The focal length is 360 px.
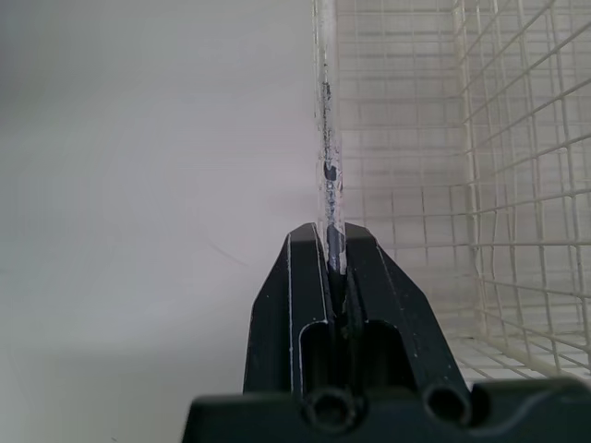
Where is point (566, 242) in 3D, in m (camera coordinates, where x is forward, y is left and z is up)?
(0.181, -0.136, -0.010)

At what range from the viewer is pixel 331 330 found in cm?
6.4

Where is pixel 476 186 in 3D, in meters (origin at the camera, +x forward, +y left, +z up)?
(0.186, -0.092, 0.018)

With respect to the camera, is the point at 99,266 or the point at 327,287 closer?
the point at 327,287

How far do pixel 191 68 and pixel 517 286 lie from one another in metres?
0.203

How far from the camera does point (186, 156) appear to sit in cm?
18.7

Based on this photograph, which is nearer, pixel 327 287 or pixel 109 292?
pixel 327 287

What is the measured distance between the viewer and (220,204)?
0.186m

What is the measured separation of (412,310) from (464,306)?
5.26 inches

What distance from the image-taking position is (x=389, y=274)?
7.1 centimetres

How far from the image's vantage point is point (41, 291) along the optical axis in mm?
183

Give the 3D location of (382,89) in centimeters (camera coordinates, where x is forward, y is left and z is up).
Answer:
(19.1, -4.4, 7.1)

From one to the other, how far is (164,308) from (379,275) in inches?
5.69

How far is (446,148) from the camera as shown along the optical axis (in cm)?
18.8

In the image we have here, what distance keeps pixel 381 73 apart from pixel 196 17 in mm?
104

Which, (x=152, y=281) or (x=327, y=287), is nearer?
(x=327, y=287)

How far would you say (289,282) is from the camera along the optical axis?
0.069m

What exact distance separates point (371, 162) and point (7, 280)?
199mm

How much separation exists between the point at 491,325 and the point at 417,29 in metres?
0.159

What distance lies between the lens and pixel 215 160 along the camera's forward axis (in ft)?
0.613

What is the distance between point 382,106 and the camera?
19.0cm
